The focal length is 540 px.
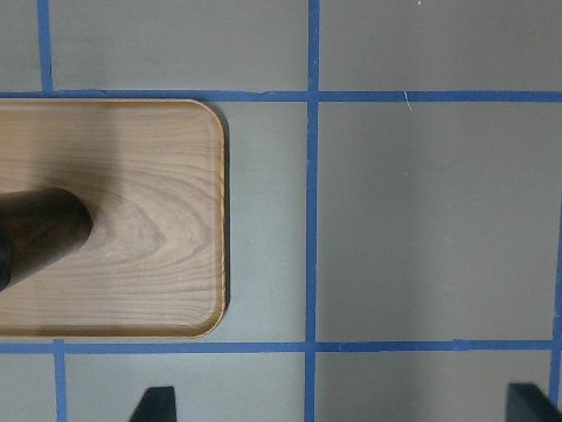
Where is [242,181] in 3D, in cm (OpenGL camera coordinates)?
(-3.6, 2.7, -50.8)

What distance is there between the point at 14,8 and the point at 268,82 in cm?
23.7

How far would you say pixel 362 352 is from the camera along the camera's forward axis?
52.9 centimetres

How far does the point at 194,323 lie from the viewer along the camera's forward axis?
52.4 cm

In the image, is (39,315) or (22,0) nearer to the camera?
(22,0)

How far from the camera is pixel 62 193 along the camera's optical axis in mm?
496

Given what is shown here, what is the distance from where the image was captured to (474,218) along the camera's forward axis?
511mm

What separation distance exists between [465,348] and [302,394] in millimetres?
166

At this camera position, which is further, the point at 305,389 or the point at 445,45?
the point at 305,389

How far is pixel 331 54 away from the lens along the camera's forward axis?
1.617 feet

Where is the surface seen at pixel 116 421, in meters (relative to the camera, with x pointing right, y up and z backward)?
(-0.162, -0.207, -0.539)

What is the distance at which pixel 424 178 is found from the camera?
1.661 feet

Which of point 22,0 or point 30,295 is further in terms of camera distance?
point 30,295

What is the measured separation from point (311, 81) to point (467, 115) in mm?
149

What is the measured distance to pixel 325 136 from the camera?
1.648 feet

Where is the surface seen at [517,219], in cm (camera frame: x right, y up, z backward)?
(22.5, -0.8, -51.1)

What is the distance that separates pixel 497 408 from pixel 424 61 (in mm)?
346

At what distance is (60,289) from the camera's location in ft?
1.711

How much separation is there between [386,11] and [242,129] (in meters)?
0.169

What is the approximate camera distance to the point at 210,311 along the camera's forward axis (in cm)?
52.2

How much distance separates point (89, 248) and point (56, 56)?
17.8cm
